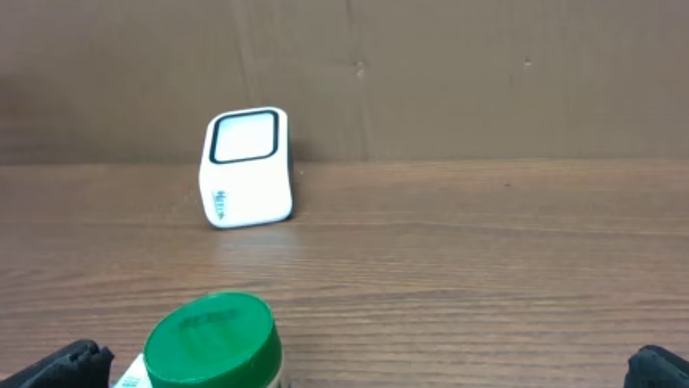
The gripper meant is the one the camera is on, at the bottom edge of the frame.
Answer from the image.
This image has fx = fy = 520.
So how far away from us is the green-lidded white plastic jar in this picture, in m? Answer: 0.251 meters
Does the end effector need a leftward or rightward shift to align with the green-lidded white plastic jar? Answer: left
